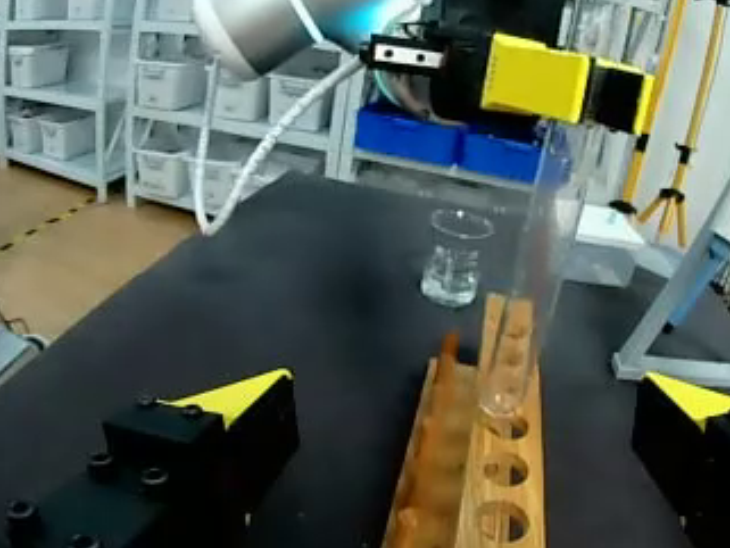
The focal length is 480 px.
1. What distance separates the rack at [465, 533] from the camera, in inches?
6.5in
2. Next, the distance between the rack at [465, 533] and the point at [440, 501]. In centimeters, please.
9.8cm
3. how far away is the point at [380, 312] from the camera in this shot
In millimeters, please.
465mm
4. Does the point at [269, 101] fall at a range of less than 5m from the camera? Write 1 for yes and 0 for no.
1
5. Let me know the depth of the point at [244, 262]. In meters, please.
0.519m
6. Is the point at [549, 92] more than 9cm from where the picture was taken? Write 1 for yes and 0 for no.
1
